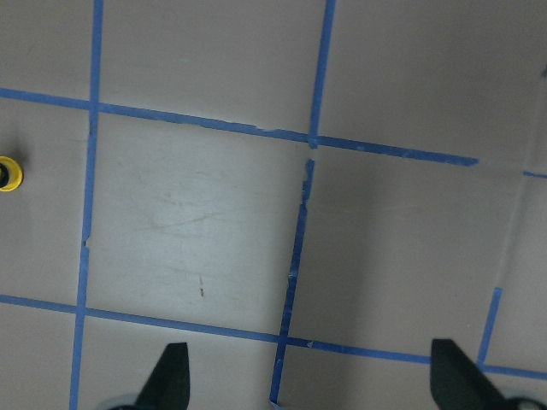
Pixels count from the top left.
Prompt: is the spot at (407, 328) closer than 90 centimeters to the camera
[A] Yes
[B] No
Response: [A]

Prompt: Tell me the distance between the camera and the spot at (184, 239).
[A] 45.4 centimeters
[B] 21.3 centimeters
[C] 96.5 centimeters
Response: [A]

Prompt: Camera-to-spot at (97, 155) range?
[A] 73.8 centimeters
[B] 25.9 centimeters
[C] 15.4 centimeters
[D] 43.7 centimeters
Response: [D]

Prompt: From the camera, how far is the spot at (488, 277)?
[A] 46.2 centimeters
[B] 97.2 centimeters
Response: [A]

